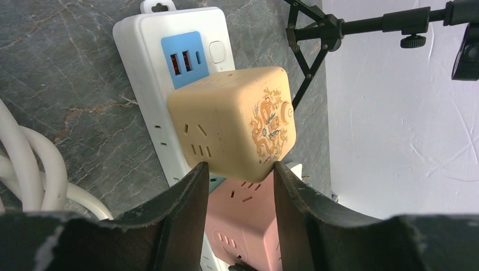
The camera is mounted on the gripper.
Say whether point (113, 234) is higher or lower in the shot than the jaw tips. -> lower
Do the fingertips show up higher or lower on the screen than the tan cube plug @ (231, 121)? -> lower
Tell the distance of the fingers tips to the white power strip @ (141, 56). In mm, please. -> 85 millimeters
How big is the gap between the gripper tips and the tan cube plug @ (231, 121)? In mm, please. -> 38 millimeters
